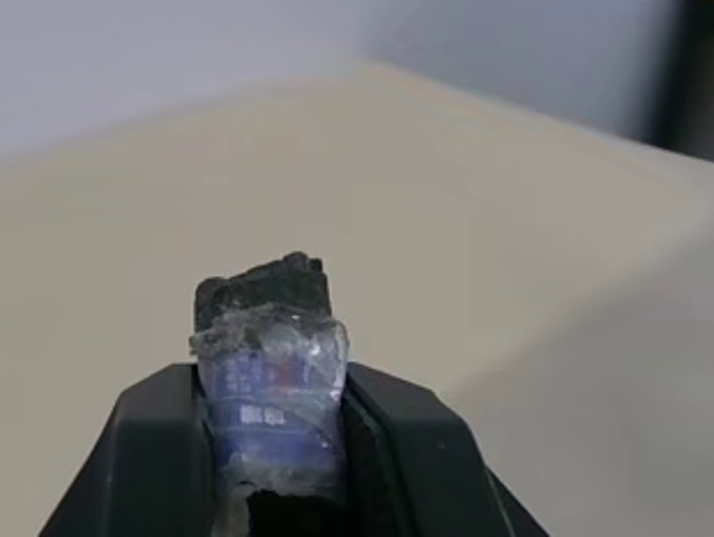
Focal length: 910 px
Taking depth into account, the point at <196, 489> and the point at <344, 436> are 19 millimetres apart.
In this image, the depth of the point at <526, 358> is roughly 455 millimetres.
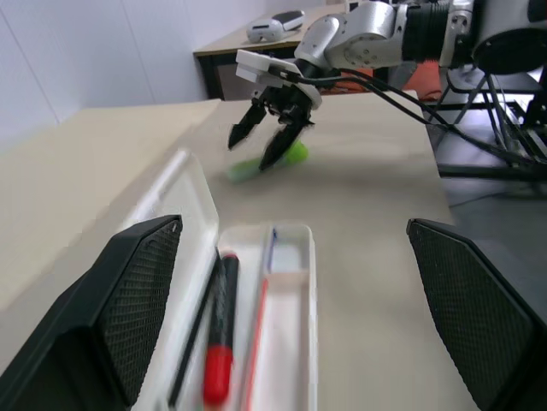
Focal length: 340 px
Taking depth into account, the point at <495, 389> and the point at <520, 21> are 311 millimetres apart.
In this image, the depth of the point at <458, 364> is roughly 76 millimetres.
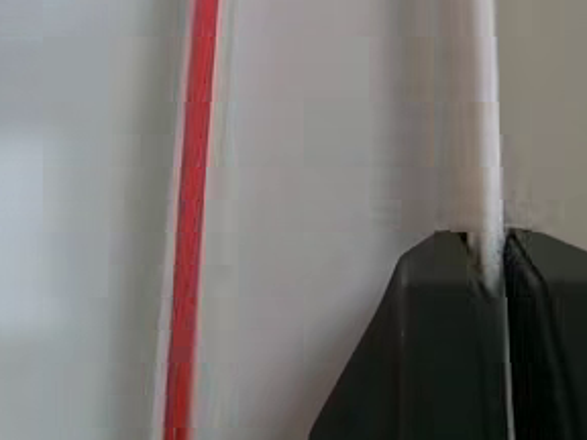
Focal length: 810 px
Taking depth into account, the point at <292, 284> and the point at <390, 288> are 33 millimetres apart.
In this image, the depth of the point at <390, 288> is roughly 77 millimetres.
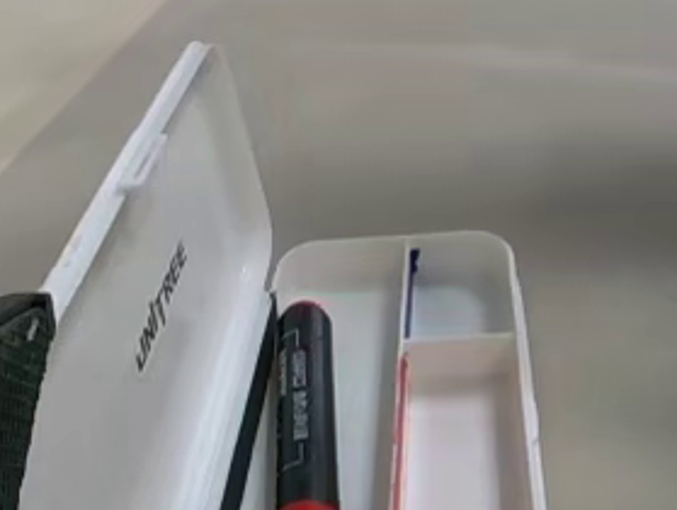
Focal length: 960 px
Taking depth into account, the point at <173, 15> and the point at <173, 302> are 427 millimetres apart.
In this image, the depth of the point at <15, 341> is roughly 93 millimetres.
